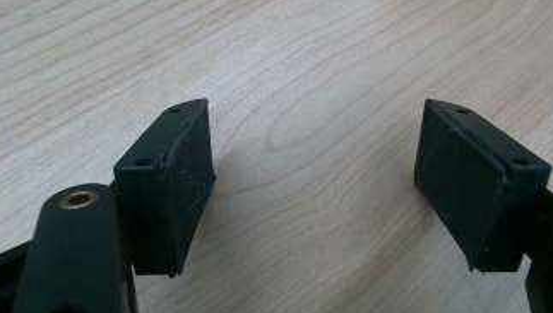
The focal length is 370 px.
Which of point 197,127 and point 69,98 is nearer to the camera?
point 197,127

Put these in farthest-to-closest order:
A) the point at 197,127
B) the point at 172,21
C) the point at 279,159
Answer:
the point at 172,21, the point at 279,159, the point at 197,127

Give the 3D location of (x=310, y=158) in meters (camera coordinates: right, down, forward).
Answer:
(0.010, 0.000, 0.109)

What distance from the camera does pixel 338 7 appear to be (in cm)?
13.2

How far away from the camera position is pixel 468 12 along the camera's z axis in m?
0.130

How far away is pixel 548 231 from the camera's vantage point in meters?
0.062

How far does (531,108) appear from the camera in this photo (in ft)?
0.372

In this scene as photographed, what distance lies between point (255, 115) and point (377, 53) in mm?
47

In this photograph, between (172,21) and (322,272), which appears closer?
(322,272)

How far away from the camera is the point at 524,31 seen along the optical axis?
126 millimetres

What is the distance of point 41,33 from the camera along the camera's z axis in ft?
0.424

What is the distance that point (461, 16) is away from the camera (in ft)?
0.424

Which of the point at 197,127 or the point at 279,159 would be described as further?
the point at 279,159

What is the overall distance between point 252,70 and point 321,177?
4.2 centimetres

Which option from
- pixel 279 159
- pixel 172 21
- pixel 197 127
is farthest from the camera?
pixel 172 21

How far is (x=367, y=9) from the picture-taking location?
13.1 cm

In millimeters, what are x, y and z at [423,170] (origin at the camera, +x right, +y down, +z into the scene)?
(39, 4, 96)

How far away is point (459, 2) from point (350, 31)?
0.044 m

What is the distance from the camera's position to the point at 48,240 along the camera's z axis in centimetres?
6.0

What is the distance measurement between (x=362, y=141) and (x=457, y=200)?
0.123ft

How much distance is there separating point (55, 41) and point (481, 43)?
14.6 centimetres

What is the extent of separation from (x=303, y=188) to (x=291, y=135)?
0.017 m

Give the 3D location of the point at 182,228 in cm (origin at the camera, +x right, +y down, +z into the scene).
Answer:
(-1.9, 1.5, 7.9)
